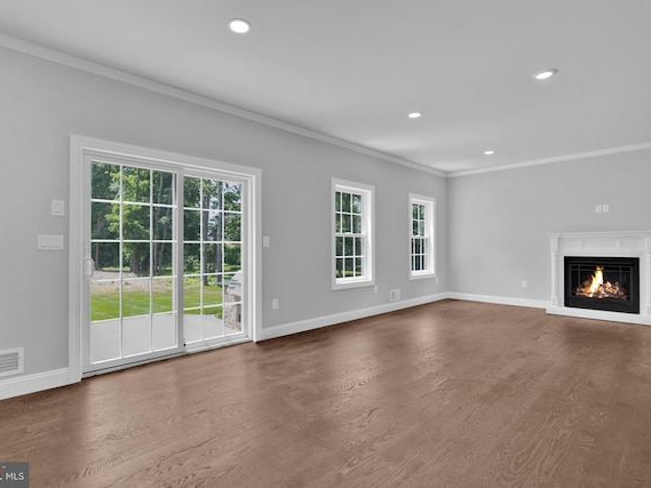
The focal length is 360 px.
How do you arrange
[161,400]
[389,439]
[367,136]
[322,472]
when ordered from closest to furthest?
[322,472] → [389,439] → [161,400] → [367,136]

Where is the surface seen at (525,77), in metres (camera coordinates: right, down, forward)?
(1.85, -1.55, 3.41)

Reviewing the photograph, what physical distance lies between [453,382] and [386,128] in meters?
3.26

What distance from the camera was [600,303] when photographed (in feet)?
19.0

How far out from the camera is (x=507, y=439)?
2173 millimetres

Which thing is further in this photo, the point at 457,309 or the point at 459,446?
the point at 457,309

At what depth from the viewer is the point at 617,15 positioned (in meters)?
2.50

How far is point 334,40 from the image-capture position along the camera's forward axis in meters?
2.78

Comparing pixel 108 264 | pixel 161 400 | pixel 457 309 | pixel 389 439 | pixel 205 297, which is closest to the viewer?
pixel 389 439

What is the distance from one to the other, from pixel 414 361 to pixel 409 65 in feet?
9.06

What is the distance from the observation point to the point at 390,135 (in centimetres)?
518

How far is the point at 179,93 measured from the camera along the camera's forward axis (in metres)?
3.62

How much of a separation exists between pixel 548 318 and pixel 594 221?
1.82 m

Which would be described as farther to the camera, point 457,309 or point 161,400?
point 457,309

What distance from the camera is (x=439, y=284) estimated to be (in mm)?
7592

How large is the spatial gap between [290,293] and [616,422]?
3.32m

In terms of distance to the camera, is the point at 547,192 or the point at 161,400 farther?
the point at 547,192

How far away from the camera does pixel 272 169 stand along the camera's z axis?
452 centimetres

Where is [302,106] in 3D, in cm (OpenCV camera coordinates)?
(-26, -155, 410)

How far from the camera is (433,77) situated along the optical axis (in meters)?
3.40

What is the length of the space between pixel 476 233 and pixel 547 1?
5.48 metres

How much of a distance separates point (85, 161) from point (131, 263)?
3.22ft

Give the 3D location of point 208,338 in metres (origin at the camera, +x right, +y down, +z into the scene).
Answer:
(-1.32, 1.07, 4.06)
